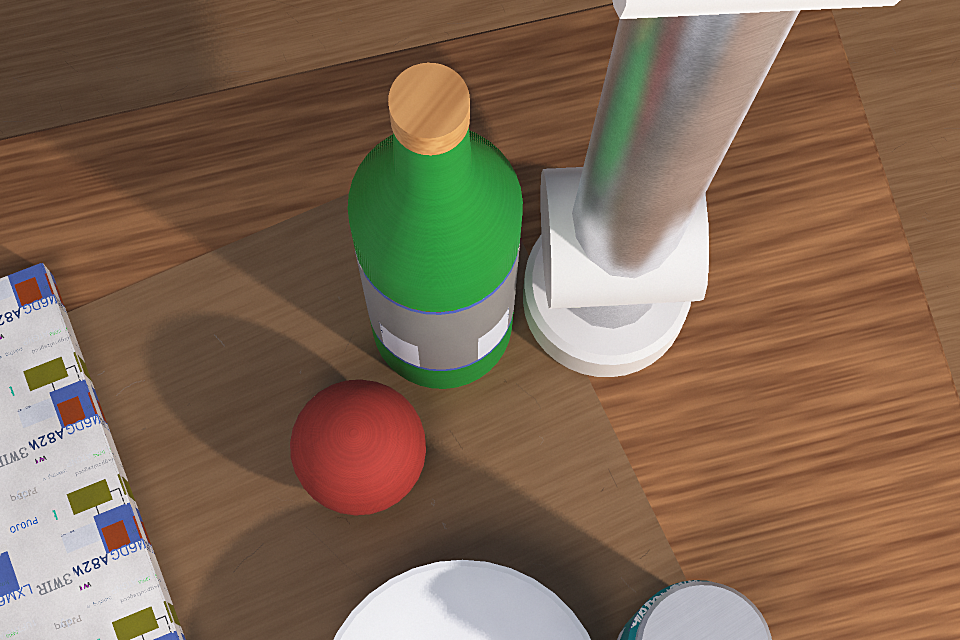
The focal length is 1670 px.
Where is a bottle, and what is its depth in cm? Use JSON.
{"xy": [436, 235], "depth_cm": 68.8}
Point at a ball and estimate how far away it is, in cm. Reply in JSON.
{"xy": [358, 447], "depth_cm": 81.6}
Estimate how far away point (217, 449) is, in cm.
88.5
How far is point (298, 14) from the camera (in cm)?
170.7
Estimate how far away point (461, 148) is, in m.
0.638
